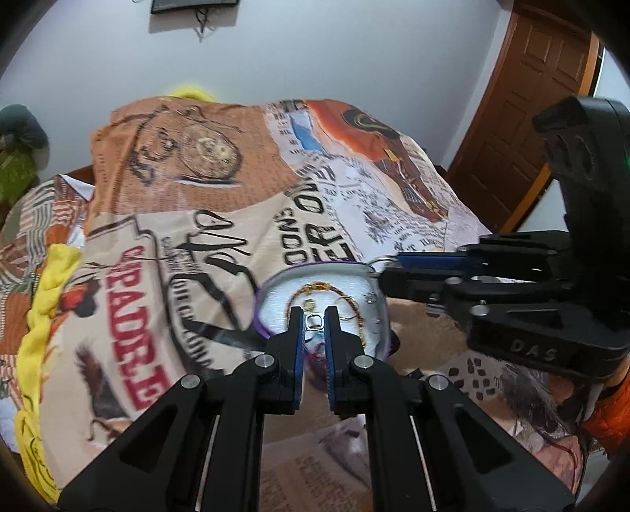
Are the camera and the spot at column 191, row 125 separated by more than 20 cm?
yes
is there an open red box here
no
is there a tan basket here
no
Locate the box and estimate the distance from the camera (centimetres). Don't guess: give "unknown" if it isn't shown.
column 276, row 299, 17.0 cm
